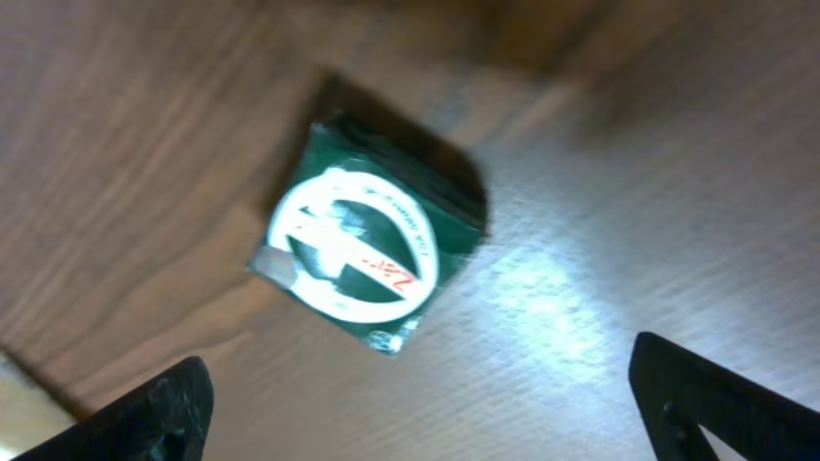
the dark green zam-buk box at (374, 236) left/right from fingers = Left 1.0 centimetres
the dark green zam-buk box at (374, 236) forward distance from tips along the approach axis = 4.8 centimetres
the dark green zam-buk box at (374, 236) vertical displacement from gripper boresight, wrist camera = Up 1.4 centimetres
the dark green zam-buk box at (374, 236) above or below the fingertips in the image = Above
